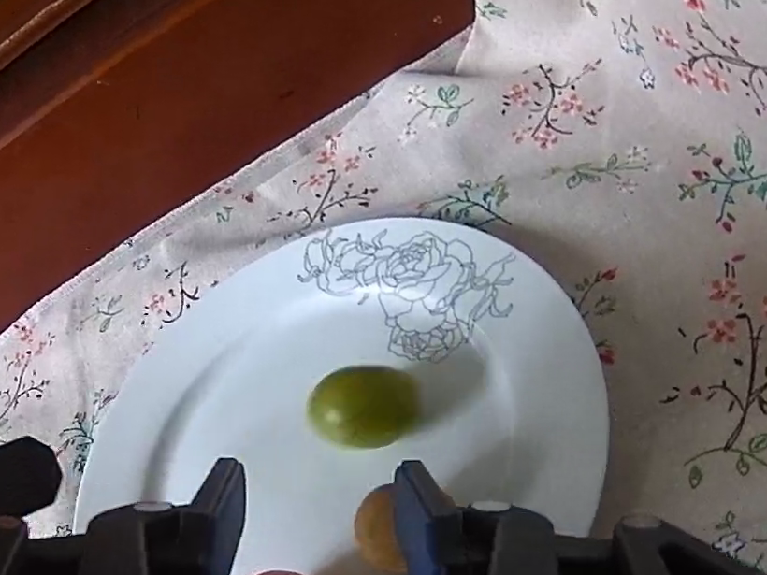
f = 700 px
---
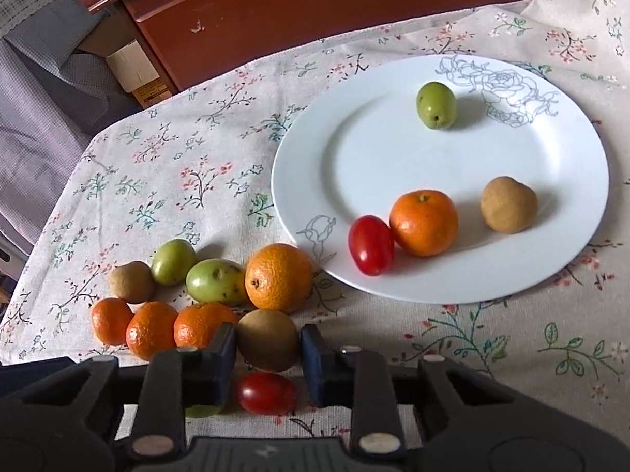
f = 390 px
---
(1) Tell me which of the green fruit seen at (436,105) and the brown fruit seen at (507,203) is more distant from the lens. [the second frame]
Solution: green fruit
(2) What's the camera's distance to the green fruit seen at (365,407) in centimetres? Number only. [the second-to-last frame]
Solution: 22.4
